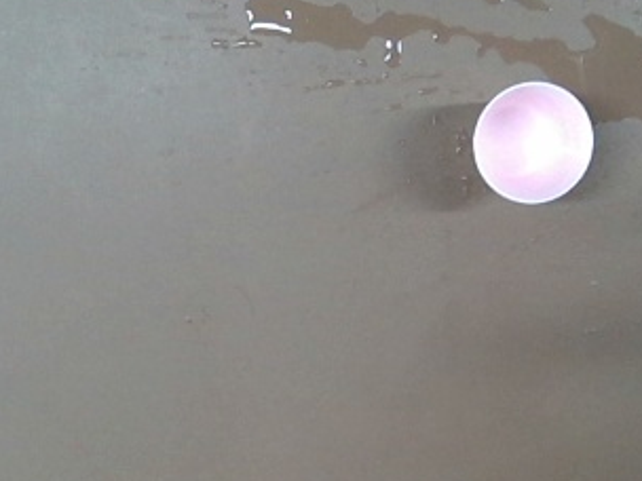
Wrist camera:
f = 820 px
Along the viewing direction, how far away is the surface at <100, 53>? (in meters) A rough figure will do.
0.62 m.
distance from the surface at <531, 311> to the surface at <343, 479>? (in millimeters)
205 mm.
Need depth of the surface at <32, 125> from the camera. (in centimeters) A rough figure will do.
63 cm.
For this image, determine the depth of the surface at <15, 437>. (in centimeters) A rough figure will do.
67 cm.
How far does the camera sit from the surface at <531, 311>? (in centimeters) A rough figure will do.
63 cm.
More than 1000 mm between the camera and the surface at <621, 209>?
No.
